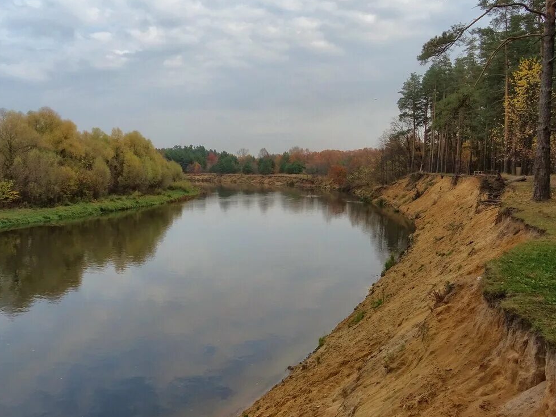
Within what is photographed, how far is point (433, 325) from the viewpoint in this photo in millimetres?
7321

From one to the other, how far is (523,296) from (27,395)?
1182 centimetres

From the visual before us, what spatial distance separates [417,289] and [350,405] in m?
6.30

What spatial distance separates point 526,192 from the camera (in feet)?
57.1

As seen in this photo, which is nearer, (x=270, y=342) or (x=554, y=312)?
(x=554, y=312)

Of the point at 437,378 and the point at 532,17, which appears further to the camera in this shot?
the point at 532,17

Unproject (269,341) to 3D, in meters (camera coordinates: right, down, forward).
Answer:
(-0.31, 4.60, 13.78)

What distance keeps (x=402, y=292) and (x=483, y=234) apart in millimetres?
3519

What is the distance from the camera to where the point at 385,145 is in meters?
64.7

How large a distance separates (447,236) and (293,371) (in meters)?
11.8

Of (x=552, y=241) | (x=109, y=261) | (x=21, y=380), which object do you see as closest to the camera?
(x=552, y=241)

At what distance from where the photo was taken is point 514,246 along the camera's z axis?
9.12 metres

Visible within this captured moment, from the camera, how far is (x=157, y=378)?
11.5 meters

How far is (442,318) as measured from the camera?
7.34 m

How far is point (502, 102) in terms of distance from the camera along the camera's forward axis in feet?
100

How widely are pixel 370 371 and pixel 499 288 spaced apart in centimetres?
281

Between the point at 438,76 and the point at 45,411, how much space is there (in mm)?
47378

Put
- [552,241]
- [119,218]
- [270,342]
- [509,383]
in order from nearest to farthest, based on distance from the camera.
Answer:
[509,383]
[552,241]
[270,342]
[119,218]

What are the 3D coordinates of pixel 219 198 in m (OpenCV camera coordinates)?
(-10.75, -1.81, 72.36)

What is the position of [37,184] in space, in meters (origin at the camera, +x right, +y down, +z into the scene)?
(-26.95, -2.63, 43.50)

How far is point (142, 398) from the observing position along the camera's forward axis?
1051 cm

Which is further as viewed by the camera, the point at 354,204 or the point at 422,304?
the point at 354,204

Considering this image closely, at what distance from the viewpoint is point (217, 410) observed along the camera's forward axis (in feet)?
33.3
